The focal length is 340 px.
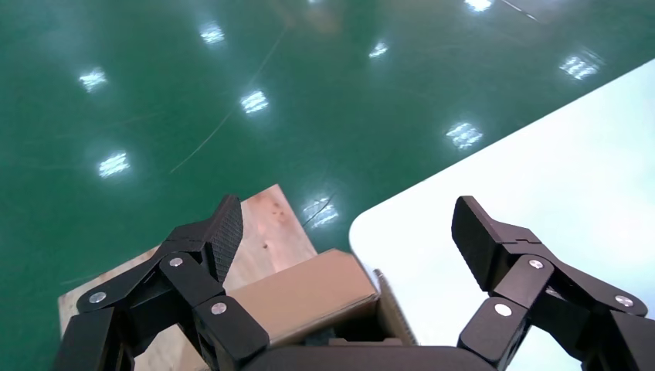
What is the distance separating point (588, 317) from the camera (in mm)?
94

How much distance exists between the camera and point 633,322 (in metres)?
0.084

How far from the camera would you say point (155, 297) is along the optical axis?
0.097 metres

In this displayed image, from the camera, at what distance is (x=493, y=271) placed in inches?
4.84
